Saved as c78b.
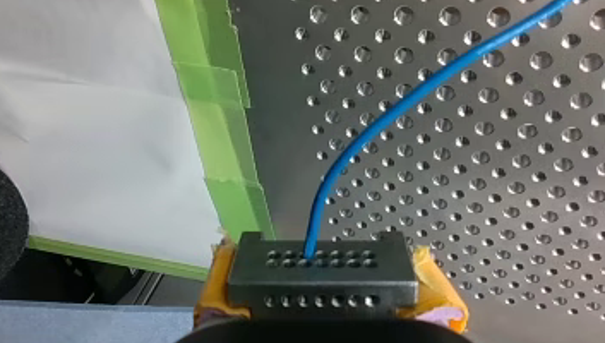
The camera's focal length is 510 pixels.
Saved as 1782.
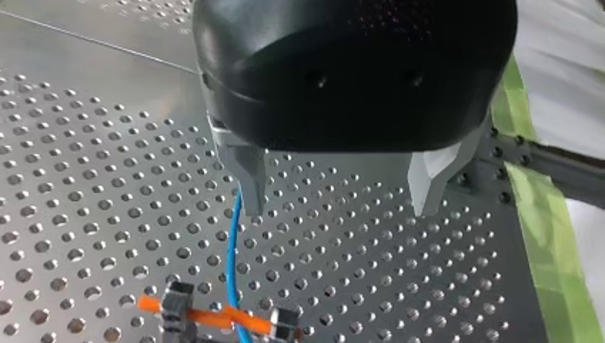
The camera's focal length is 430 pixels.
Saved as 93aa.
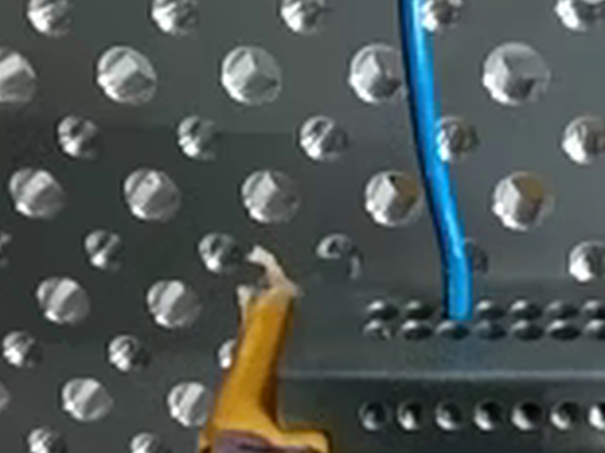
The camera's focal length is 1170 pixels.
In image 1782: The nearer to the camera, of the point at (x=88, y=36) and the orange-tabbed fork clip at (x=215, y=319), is the orange-tabbed fork clip at (x=215, y=319).
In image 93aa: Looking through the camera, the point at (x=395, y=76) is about 7 inches away.
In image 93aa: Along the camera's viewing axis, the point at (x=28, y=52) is 7 inches out.
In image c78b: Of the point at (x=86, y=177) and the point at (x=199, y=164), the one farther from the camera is the point at (x=86, y=177).
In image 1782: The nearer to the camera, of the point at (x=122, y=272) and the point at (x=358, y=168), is the point at (x=122, y=272).
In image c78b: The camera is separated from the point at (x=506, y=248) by 13 inches.
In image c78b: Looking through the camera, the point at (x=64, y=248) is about 21 inches away.
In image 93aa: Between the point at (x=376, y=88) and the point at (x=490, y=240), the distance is 1 inch.
